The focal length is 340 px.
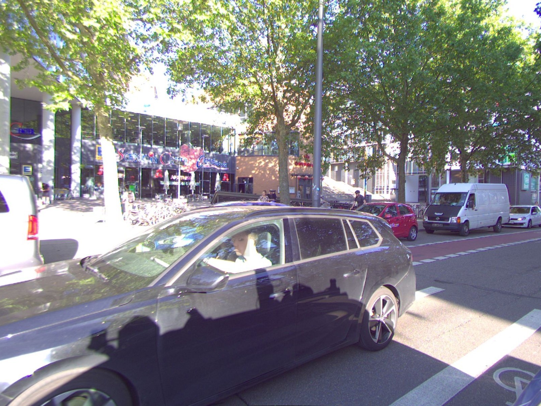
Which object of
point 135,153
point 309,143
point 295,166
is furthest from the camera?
point 295,166

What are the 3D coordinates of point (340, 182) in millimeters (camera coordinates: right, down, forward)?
(16414, -4643, 77973)

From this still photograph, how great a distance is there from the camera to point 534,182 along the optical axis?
53952 millimetres

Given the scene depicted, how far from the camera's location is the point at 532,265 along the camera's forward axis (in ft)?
25.2

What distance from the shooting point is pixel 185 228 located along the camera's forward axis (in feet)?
9.05

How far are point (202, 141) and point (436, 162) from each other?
2799 centimetres

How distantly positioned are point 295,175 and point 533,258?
121ft

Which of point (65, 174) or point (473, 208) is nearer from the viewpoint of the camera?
point (473, 208)

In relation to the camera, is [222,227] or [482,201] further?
[482,201]

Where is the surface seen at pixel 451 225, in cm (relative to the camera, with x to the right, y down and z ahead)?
(821, 99, 1490)

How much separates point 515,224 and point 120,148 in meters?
37.5

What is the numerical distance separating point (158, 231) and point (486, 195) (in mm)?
17729

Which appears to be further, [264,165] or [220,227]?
[264,165]

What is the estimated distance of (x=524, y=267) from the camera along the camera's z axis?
7547 mm

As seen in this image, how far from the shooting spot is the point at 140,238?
2988mm

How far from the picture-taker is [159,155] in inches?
1606

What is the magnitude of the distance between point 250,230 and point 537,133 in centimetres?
3044

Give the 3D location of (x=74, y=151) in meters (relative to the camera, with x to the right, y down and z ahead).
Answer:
(-19.83, -5.01, 34.88)

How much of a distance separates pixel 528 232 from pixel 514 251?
8.84m

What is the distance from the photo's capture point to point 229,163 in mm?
46238

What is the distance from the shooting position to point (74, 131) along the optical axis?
34836mm

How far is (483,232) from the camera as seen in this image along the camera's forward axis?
1595cm

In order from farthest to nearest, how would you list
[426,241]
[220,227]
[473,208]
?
[473,208], [426,241], [220,227]
